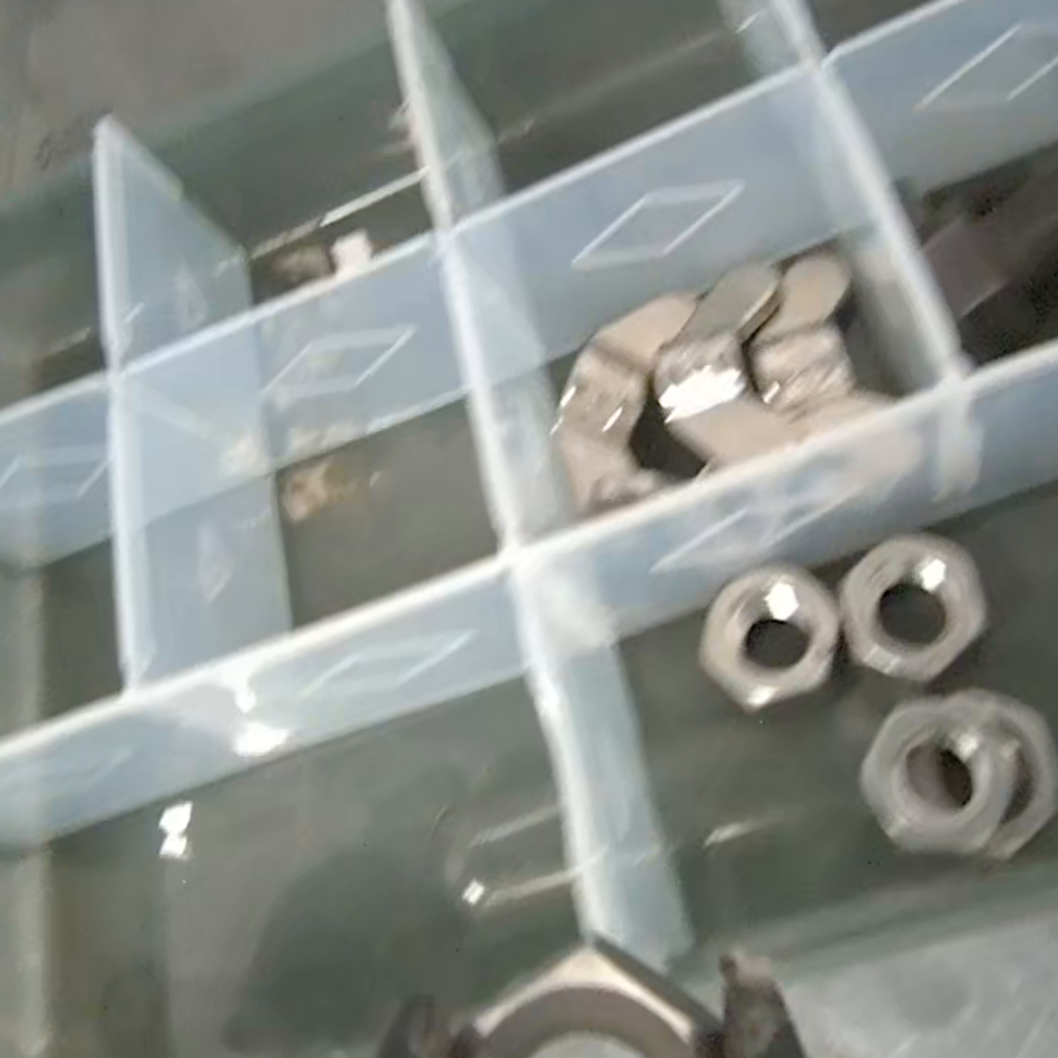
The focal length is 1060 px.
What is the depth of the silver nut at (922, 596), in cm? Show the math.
Real size ≈ 2.7 cm
Edges: (857, 661), (965, 554)
Size in the image = sqrt((965 - 857)^2 + (661 - 554)^2) = 152 px
Depth = focal length * real size / size in the image = 1060 * 2.7 / 152 = 18.8 cm
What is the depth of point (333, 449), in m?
0.254
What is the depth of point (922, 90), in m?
0.197
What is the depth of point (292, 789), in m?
0.231
